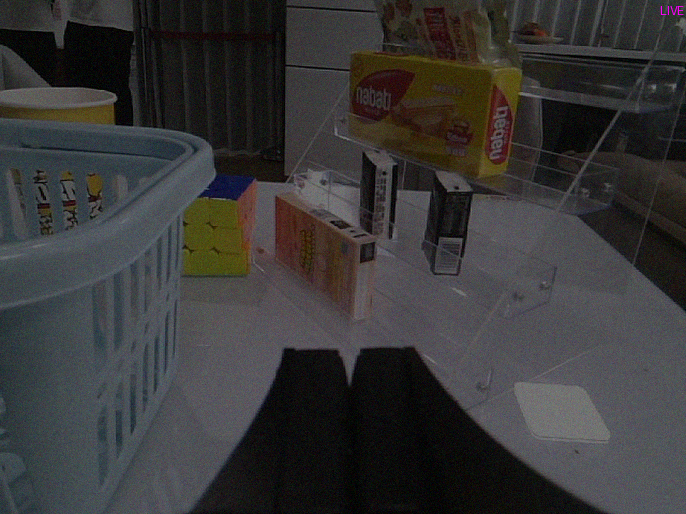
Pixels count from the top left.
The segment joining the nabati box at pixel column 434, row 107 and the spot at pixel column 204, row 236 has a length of 0.27 m.
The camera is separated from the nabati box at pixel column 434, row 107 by 0.48 m.
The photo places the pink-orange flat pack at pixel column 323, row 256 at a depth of 0.52 m.
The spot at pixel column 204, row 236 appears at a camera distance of 0.55 m.
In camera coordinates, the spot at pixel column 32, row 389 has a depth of 0.22 m.
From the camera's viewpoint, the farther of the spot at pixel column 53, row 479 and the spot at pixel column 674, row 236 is the spot at pixel column 674, row 236.
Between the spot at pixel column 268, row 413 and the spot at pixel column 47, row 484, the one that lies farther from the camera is the spot at pixel column 47, row 484.
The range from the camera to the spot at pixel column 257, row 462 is 0.08 m.
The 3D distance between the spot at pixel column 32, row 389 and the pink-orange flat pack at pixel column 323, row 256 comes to 0.32 m.
